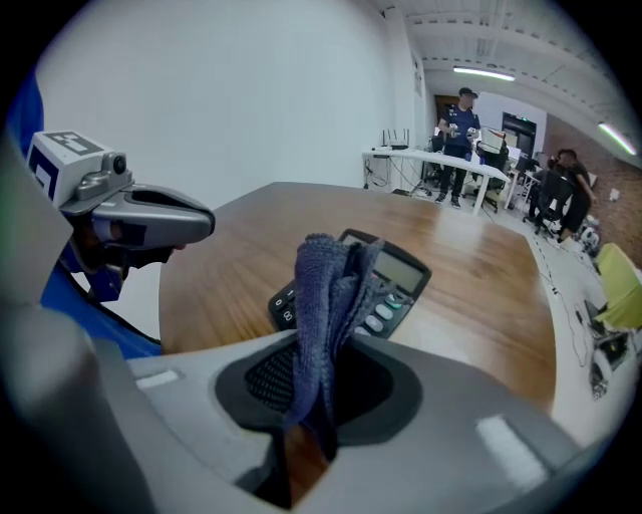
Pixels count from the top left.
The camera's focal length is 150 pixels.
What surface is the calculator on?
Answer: A brown wooden table.
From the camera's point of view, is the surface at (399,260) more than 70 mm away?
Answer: Yes
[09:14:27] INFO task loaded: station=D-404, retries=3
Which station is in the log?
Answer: The log gives the station as D-404.
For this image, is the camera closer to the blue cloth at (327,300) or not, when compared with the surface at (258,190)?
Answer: Yes
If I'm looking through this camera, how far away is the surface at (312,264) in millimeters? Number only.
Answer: 78
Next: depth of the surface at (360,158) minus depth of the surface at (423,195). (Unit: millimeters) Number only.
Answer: -892
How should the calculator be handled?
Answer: Lift it gently by its edges, without pressing the keys or screen.
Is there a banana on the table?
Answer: No, there isn't.
